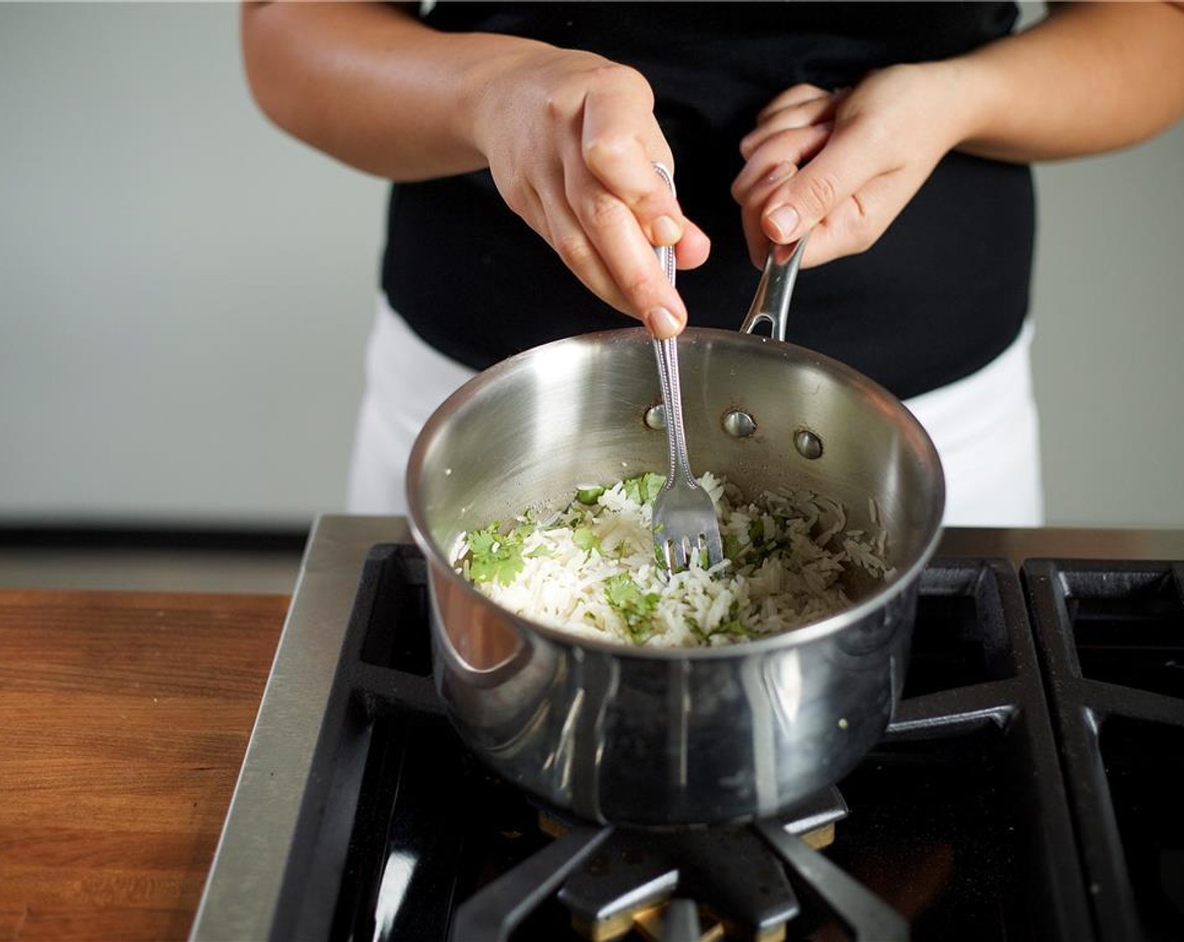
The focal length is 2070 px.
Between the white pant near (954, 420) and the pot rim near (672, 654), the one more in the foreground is the pot rim.
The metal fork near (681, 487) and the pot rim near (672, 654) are 176 millimeters apart.
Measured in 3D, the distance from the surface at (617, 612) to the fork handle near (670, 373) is 96 millimeters.
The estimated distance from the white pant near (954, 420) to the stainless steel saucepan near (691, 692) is 458 millimeters.
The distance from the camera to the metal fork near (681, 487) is 841 millimeters.
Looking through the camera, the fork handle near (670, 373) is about 807 millimeters away.
